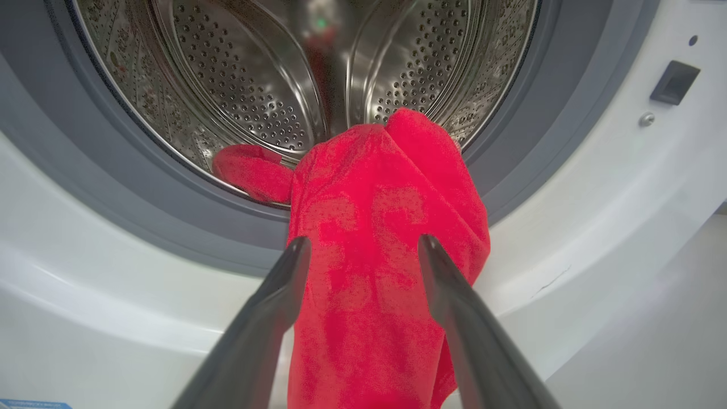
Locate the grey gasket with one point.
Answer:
(114,188)

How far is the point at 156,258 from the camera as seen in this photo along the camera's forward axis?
0.191 m

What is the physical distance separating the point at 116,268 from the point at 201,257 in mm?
62

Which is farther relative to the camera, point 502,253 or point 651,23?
point 502,253

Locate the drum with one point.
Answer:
(256, 74)

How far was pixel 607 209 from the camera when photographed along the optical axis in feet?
0.589

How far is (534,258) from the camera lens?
0.204m

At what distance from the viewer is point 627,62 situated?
0.139 meters

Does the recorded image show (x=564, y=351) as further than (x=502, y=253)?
Yes

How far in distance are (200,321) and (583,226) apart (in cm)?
30.4

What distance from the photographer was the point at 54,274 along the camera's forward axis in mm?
187

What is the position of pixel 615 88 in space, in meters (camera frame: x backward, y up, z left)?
(-0.148, 0.073, -0.143)

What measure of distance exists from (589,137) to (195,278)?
0.931 ft

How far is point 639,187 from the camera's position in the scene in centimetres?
16.9

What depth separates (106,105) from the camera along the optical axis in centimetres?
20.3

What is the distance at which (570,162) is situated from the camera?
0.568 feet

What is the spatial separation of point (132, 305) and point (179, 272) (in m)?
0.056

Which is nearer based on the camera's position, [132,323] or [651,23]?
[651,23]

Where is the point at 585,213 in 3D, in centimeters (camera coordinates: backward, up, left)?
(-18.5, 0.4, -15.4)
